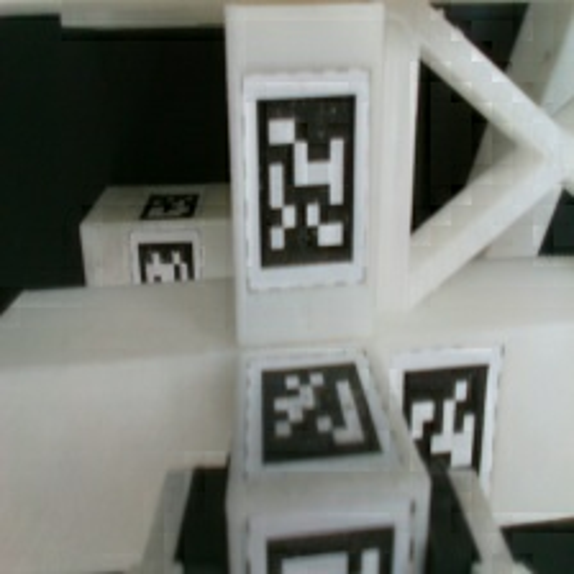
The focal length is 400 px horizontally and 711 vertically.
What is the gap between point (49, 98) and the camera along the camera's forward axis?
170mm

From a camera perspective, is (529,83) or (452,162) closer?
(529,83)

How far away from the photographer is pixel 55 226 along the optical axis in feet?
0.591

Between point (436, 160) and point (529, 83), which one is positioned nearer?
point (529, 83)

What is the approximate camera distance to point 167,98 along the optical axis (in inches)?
6.87

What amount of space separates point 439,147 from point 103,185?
0.495ft

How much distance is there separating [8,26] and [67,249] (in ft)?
0.182

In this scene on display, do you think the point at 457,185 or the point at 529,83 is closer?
the point at 529,83

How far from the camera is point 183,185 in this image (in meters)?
0.179

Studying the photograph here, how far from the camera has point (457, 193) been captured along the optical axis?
0.626 ft

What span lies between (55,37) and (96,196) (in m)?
0.039

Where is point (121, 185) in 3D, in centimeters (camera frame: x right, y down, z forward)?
(-7.5, -2.4, 17.9)

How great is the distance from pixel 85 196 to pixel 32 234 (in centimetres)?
2.6

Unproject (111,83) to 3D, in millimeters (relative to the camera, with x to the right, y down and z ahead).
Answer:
(-76, -47, 171)

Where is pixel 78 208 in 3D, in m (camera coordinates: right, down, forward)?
(-0.094, -0.018, 0.180)

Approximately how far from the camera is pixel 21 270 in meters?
0.182

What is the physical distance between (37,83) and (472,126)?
0.189m

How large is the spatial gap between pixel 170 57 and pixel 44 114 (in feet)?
0.178

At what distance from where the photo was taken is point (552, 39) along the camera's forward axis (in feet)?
0.508

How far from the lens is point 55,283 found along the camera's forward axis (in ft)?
0.609

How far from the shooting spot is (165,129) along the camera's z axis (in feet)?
0.580
